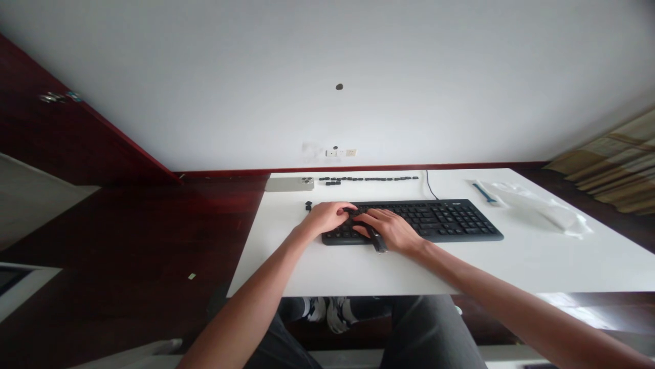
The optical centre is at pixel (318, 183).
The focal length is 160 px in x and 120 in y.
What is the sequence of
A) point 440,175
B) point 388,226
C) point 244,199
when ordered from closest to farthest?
point 388,226, point 440,175, point 244,199

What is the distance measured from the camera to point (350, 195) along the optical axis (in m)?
0.50

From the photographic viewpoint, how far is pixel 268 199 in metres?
0.49

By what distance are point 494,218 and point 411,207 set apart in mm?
218

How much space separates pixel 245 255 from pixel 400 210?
40.9 cm

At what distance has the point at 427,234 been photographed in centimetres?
37.7

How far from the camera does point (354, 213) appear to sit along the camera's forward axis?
1.374 ft

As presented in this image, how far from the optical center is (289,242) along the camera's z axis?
308mm

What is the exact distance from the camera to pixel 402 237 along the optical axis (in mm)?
325

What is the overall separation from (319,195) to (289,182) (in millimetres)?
127

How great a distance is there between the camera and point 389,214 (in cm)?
36.2

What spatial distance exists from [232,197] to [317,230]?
150.6cm

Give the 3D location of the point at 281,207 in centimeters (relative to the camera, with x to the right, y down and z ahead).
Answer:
(-10.9, 9.1, 46.1)

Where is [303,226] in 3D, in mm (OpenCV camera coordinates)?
(-32, 119, 330)

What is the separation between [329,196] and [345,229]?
0.15 meters

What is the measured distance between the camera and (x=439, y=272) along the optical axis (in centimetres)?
29.7

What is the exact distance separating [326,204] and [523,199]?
1.946 feet

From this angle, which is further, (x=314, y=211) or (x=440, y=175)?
(x=440, y=175)

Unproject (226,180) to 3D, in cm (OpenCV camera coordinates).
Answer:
(-102.4, -5.3, 174.5)

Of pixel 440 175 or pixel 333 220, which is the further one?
pixel 440 175

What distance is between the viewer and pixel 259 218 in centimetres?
43.3

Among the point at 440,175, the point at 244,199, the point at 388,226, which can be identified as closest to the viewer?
the point at 388,226
